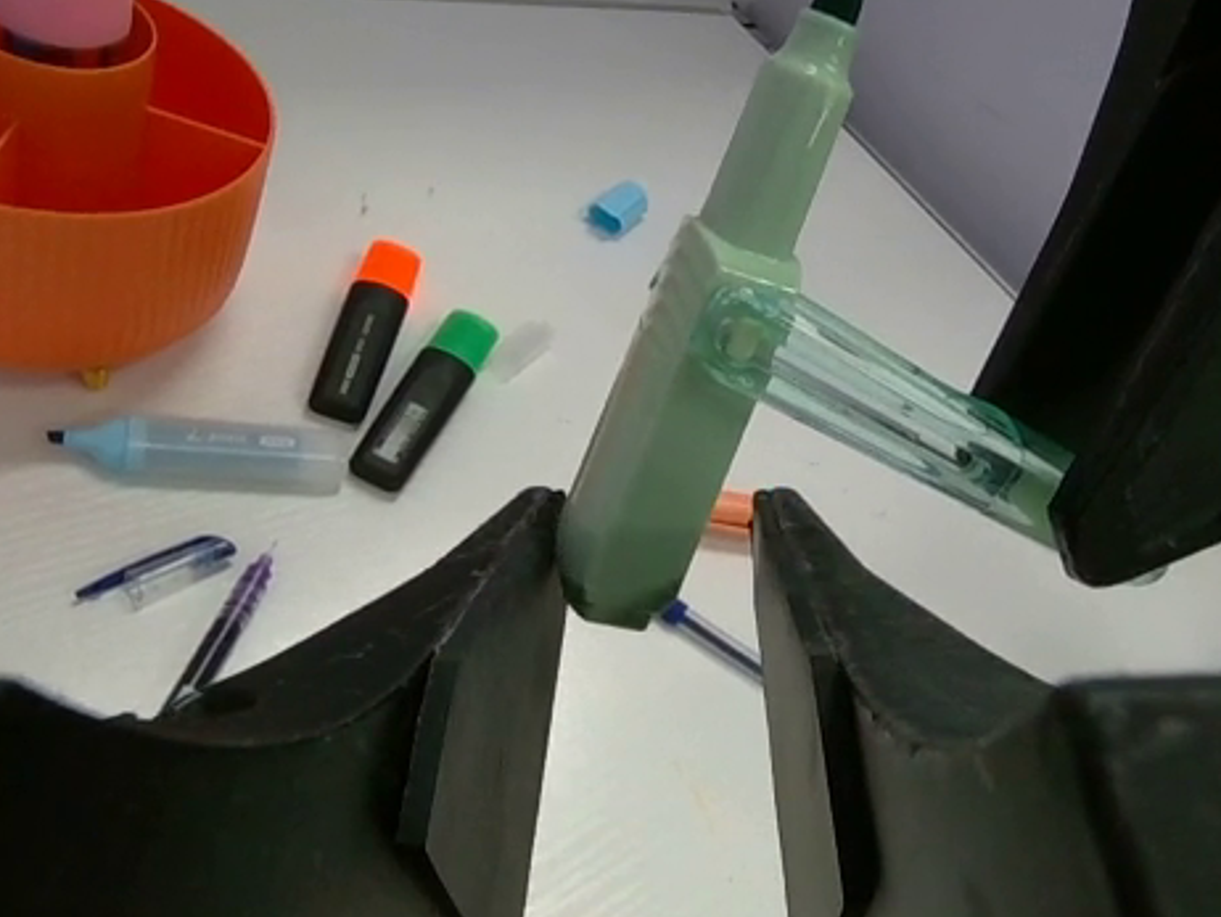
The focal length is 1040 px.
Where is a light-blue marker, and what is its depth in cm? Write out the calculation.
Position in the image: (157, 450)
Edges: (194, 487), (198, 421)
Size in the image = sqrt((198 - 194)^2 + (487 - 421)^2) = 66 px
Physical size: about 2.5 cm
Depth = focal length * physical size / size in the image = 1040 * 2.5 / 66 = 39.4 cm
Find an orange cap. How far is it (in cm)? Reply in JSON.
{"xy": [392, 265], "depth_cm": 48.4}
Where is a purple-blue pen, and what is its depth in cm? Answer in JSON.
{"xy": [228, 627], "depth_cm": 34.6}
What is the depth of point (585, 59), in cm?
74.0
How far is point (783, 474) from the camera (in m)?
0.533
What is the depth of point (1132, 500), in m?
0.128
